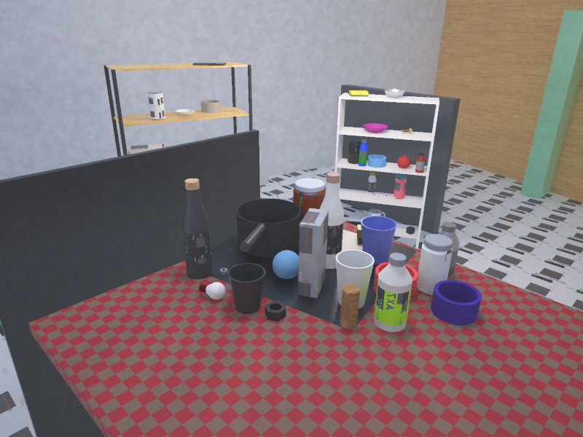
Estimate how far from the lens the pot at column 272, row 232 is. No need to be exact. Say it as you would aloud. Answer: forty-three inches
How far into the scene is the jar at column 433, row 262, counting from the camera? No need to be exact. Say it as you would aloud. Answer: thirty-seven inches
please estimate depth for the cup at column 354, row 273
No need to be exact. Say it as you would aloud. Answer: thirty-four inches
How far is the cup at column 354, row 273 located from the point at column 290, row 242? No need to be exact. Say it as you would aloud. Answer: eleven inches
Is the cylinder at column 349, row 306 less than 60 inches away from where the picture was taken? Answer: yep
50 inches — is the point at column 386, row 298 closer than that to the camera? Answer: yep
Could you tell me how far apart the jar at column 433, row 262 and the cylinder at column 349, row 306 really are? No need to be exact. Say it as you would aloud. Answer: nine inches
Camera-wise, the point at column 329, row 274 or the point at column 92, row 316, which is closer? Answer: the point at column 92, row 316
